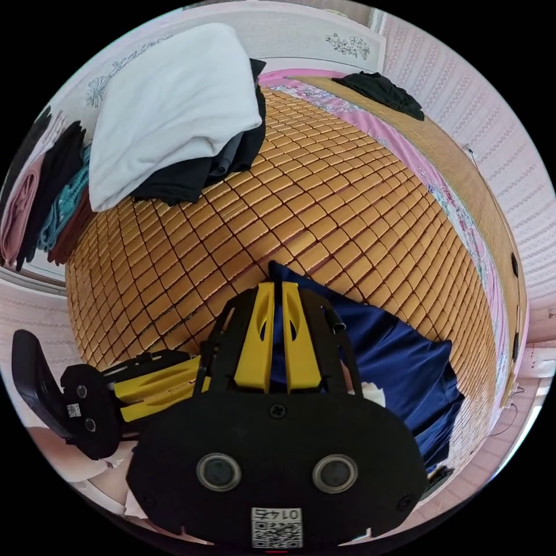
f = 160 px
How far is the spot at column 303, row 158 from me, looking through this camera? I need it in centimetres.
about 21.6 centimetres
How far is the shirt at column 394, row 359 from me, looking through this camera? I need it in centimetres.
about 16.1 centimetres
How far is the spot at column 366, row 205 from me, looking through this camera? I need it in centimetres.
about 20.3 centimetres
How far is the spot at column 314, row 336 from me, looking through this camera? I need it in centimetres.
about 7.5 centimetres
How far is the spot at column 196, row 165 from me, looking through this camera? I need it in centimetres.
about 15.9 centimetres
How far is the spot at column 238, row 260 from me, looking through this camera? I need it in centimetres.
about 18.4 centimetres
